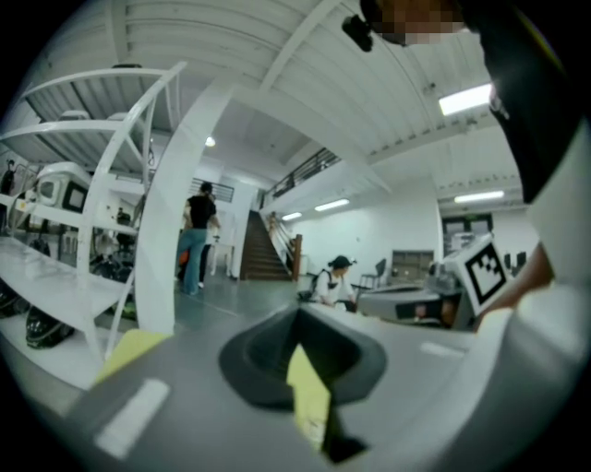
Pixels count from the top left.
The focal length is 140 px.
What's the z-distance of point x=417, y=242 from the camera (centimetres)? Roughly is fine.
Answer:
220
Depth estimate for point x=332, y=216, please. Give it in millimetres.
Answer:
4201
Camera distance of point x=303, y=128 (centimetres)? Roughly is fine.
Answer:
151
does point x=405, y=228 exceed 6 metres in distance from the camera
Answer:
no
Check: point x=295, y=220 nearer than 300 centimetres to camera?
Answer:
no
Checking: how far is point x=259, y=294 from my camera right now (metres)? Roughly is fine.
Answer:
2.00
